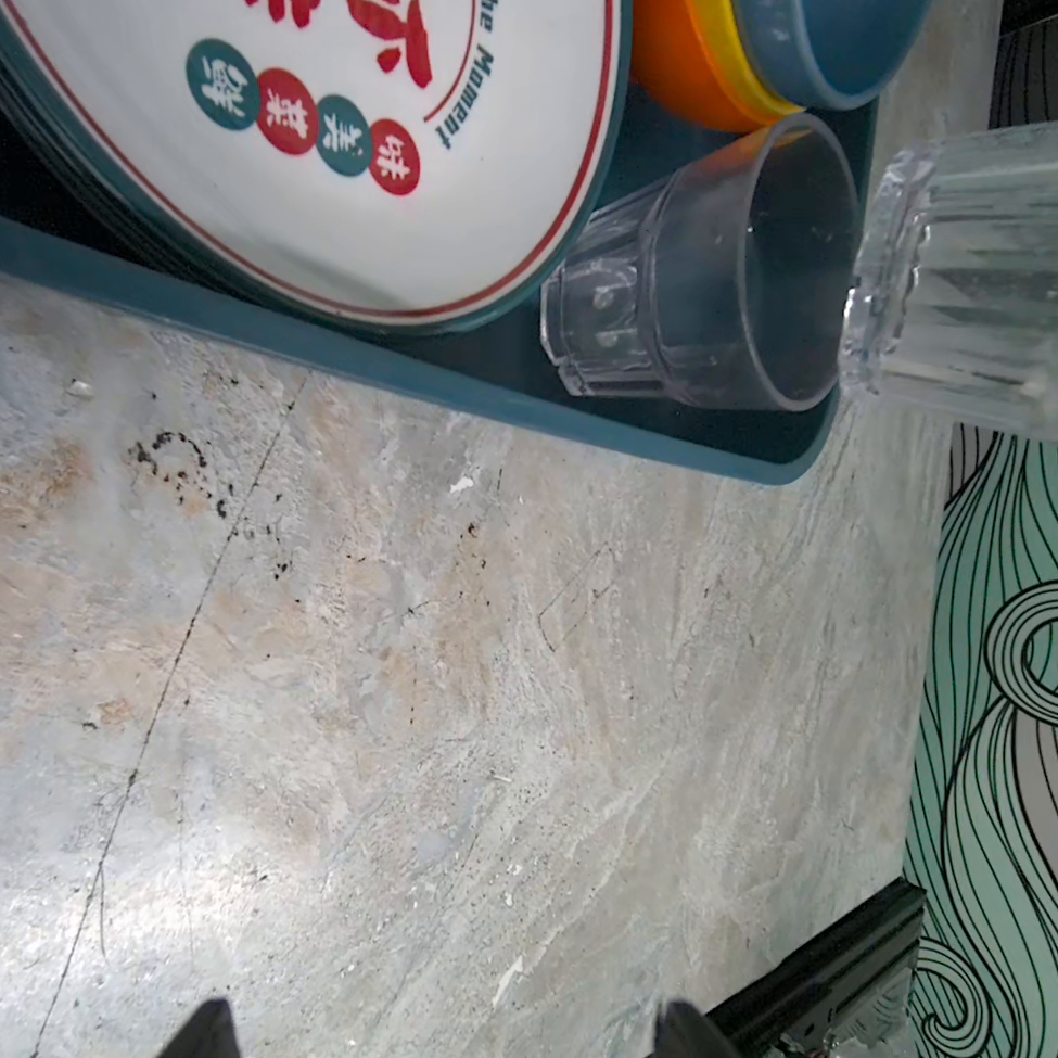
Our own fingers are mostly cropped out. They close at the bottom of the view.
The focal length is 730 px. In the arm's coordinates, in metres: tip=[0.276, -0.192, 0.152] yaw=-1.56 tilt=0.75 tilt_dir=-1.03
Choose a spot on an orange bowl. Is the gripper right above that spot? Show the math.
Orange bowl: at (679, 58)
Spot straight below the gripper: (113, 759)
Offset right in the picture: about 0.179 m
Offset up in the picture: about 0.210 m
Picture right, in the arm's axes = (cos(yaw), sin(yaw)) = (cos(-1.56), sin(-1.56)) = (0.011, -1.000)
Picture up, in the arm's axes = (-sin(yaw), cos(yaw)) = (1.000, 0.011)
Move = offset right * picture right + offset up * picture up = 0.179 * (0.011, -1.000) + 0.210 * (1.000, 0.011) = (0.212, -0.177) m
New position = tip + move = (0.276, -0.192) + (0.212, -0.177) = (0.488, -0.369) m
Length of the move = sqrt(0.212^2 + (-0.177)^2) = 0.276 m
Lined up (within 0.02 m)? 0.276 >= 0.02, so no
